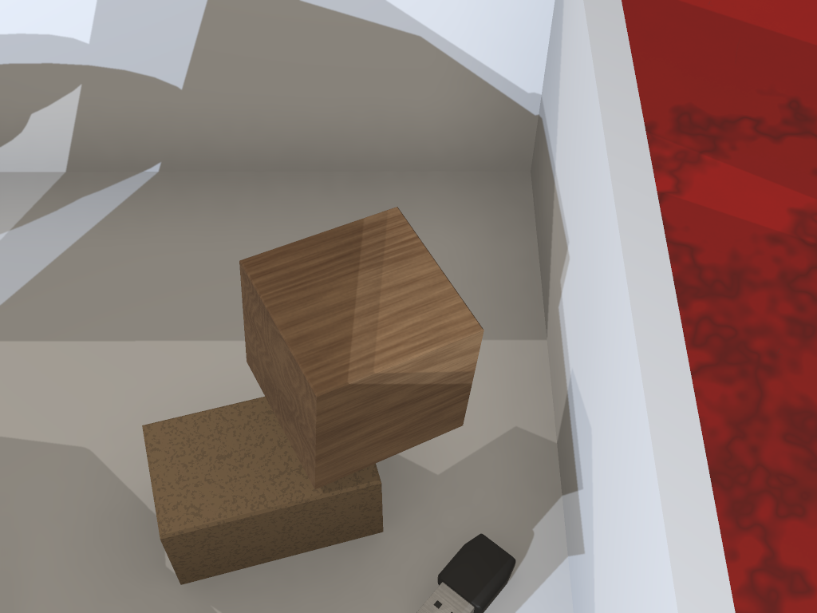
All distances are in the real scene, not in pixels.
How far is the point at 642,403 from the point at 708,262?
0.185 meters

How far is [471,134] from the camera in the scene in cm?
40.1

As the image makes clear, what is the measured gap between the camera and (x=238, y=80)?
378 millimetres

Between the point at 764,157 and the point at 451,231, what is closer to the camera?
the point at 451,231

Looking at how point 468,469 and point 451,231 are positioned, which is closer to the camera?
point 468,469

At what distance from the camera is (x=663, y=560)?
0.682 feet

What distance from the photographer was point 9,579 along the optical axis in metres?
0.321

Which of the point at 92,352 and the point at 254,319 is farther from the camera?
the point at 92,352

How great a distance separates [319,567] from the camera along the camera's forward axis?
324 millimetres

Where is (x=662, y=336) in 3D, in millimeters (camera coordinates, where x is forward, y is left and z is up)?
(232, -55, -6)

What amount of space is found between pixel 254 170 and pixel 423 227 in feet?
0.232

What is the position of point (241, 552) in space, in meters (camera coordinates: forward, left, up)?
(0.313, 0.049, -0.072)

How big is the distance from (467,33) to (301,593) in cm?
18.9

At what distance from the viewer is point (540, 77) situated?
0.378 m

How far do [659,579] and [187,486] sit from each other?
0.468 ft

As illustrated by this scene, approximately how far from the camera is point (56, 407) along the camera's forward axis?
1.167ft

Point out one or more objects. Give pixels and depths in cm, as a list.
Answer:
- cube (358, 343): 27.1 cm

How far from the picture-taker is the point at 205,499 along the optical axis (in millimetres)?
299
